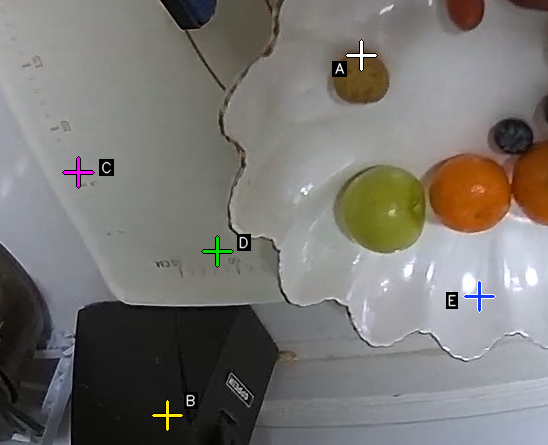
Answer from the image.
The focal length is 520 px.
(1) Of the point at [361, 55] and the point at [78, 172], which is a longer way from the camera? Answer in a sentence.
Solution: The point at [78, 172] is the farther one.
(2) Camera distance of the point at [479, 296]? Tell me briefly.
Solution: Depth: 12.3 inches.
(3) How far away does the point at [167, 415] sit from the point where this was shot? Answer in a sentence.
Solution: It's about 13.7 inches away.
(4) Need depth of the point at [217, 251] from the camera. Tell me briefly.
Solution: Roughly 15.1 inches from the viewpoint.
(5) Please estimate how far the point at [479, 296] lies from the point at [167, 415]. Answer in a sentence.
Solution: It comes to 9.0 inches.
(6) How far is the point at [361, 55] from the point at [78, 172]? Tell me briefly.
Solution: About 8.7 inches apart.
